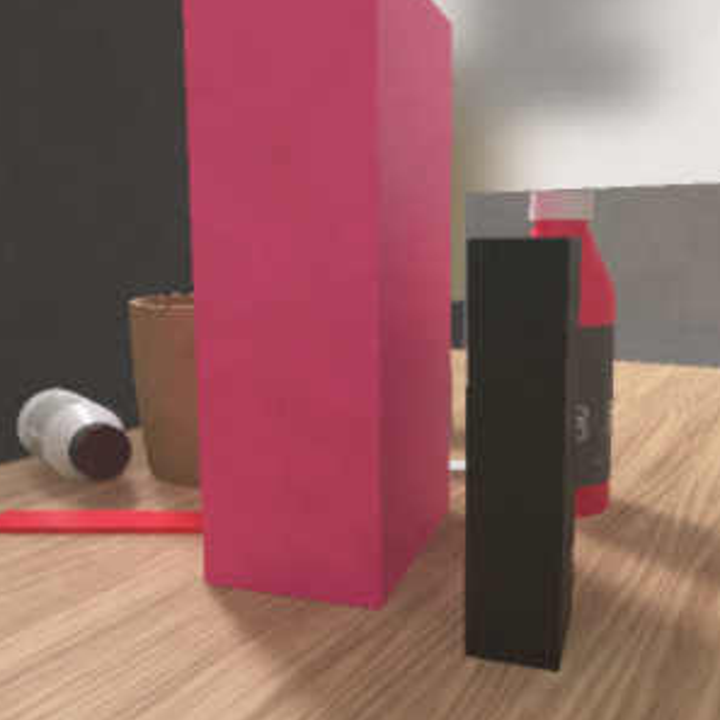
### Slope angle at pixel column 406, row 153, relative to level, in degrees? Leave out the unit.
90

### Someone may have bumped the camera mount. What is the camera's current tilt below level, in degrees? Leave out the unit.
9

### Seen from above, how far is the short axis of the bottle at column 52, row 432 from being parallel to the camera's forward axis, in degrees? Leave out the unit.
53

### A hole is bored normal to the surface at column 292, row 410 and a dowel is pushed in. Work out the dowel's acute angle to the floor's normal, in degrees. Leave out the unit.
90

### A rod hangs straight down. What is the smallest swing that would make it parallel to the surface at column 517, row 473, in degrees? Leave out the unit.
0

